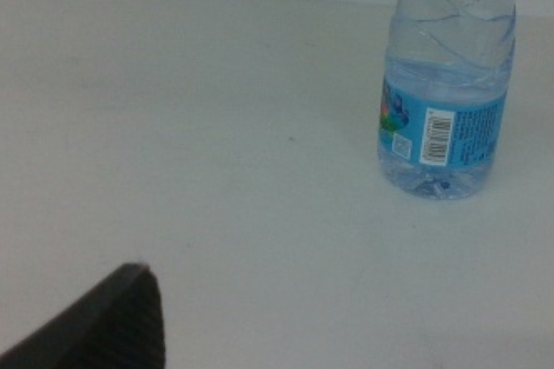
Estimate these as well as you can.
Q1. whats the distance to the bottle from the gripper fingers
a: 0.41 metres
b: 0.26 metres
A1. b: 0.26 metres

